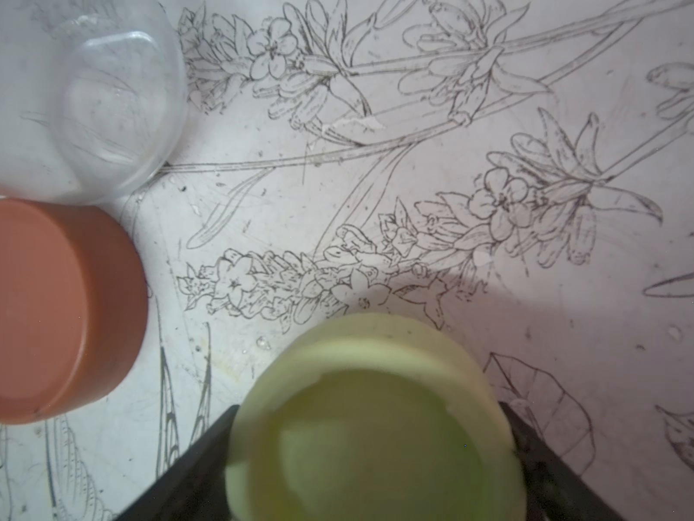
How far is pixel (475, 27) away from pixel (106, 41)?
a. 8.5 centimeters
b. 28.2 centimeters
c. 15.4 centimeters

c

depth check: pixel (204, 299) vs pixel (672, 383), which is farther
a. pixel (204, 299)
b. pixel (672, 383)

a

In this picture, how far from the camera is pixel (569, 168)?
a. 5.1 centimeters
b. 2.9 centimeters
c. 9.0 centimeters
d. 1.6 centimeters

c

camera to pixel (475, 27) distance pls
a. 13.7 centimeters
b. 9.6 centimeters

b

What's the z-distance of pixel (106, 41) from the camera?
a. 4.2 centimeters
b. 7.5 centimeters
c. 2.4 centimeters
d. 13.4 centimeters

d

